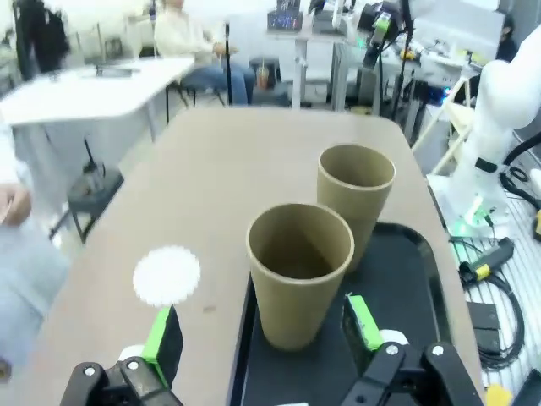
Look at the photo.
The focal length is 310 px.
### Pixel x=105, y=177 or pixel x=220, y=75, farther from camera?
pixel x=220, y=75

### At what distance from the camera does pixel x=171, y=133 appear (millimeters)? Number only.
710

### Guess how far pixel x=483, y=222 is from the lens. (in millimeters) Number only.
636

